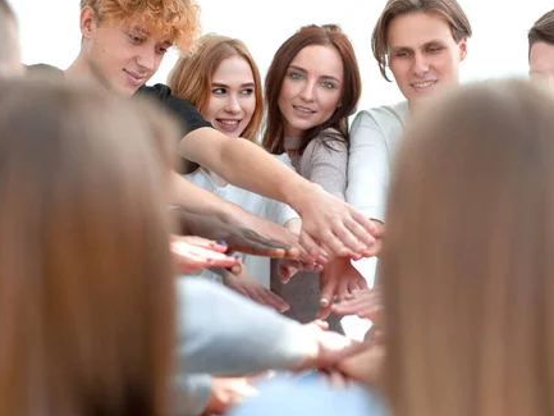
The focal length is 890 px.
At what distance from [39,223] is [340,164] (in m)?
1.73

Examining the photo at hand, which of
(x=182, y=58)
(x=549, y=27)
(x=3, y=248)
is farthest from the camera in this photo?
(x=182, y=58)

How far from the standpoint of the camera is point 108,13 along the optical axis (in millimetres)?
2219

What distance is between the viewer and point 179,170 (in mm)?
2367

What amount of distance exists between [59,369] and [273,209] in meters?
1.75

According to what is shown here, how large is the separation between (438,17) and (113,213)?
1940 millimetres

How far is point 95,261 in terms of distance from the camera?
24.1 inches

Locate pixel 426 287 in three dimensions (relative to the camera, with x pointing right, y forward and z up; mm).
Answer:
(107, 639, -57)

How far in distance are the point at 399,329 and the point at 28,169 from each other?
286mm

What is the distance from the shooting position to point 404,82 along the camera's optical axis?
96.9 inches

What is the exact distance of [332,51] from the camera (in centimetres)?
256

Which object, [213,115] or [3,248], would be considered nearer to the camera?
[3,248]

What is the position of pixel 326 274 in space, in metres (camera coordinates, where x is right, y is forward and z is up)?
(0.11, 1.91, -0.14)

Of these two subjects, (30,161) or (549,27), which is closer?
(30,161)

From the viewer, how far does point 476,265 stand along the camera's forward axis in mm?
630

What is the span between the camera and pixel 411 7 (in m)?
2.42

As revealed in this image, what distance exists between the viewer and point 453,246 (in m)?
0.63

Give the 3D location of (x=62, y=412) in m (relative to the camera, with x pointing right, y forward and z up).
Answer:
(-0.15, 0.61, -0.14)

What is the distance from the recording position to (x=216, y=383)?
1.15 m

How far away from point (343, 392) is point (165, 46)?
5.64 feet

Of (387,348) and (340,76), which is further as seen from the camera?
(340,76)

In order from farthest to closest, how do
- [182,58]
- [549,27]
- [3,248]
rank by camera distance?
[182,58] > [549,27] > [3,248]

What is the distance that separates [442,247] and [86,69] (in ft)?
5.56
